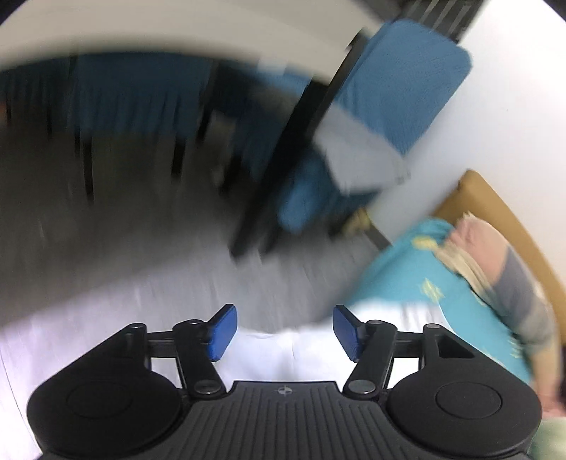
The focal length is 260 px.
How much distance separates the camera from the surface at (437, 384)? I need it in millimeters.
~55 millimeters.

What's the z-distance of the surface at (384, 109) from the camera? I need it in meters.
~0.772 meters.

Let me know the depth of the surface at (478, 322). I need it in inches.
~16.8 inches.

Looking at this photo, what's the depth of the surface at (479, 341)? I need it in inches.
~15.3 inches.

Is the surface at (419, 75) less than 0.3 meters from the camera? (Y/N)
N.

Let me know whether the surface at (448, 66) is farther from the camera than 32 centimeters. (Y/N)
Y.

